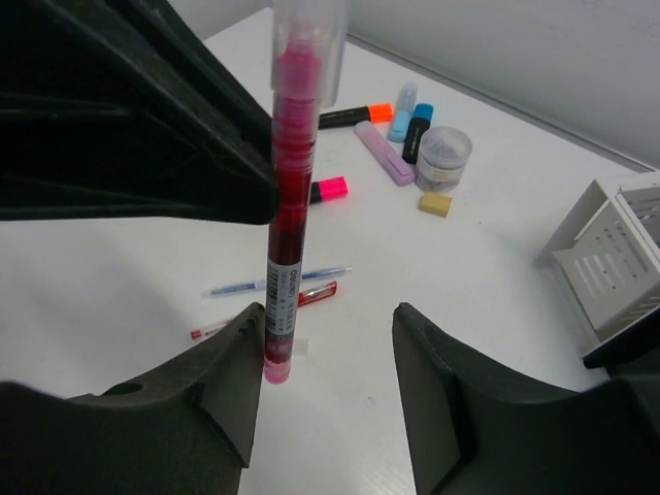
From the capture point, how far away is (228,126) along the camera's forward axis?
0.089 meters

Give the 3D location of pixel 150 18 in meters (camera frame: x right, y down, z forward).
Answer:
(-0.041, -0.051, 0.089)

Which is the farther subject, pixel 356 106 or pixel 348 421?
pixel 356 106

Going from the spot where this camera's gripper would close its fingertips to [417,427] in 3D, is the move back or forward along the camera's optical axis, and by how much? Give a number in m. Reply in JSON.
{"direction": "back", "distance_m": 0.047}

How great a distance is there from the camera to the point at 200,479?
0.235ft

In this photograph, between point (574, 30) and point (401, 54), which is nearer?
point (574, 30)

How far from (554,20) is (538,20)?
0.066 ft

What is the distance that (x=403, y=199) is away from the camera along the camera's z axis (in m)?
0.484

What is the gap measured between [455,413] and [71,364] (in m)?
0.410

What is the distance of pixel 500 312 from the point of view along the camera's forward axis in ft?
1.311

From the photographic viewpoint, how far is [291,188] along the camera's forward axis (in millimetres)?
91

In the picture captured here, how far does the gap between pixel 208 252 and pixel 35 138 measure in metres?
0.362

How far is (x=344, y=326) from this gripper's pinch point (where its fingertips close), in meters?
0.250

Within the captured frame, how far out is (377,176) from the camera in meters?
0.504

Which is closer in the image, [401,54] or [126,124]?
[126,124]

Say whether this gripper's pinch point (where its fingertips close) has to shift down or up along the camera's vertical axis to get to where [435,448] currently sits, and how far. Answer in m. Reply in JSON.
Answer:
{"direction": "down", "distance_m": 0.018}

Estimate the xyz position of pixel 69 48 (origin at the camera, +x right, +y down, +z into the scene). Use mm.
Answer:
(-50, -38, 76)

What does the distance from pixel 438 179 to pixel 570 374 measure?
240 millimetres

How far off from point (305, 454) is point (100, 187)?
0.299 m

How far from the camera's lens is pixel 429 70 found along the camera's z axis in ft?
2.216

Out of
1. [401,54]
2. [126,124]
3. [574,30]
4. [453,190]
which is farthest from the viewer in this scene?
[401,54]

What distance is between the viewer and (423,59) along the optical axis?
0.696 meters

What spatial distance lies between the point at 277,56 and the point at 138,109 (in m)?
0.031

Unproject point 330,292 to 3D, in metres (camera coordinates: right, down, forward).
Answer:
(-0.005, 0.042, 0.409)

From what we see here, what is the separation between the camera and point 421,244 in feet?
1.463

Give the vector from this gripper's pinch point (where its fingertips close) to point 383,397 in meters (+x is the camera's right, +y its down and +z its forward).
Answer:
(0.044, 0.106, 0.207)

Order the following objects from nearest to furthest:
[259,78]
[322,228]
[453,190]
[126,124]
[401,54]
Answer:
[126,124] → [322,228] → [453,190] → [259,78] → [401,54]
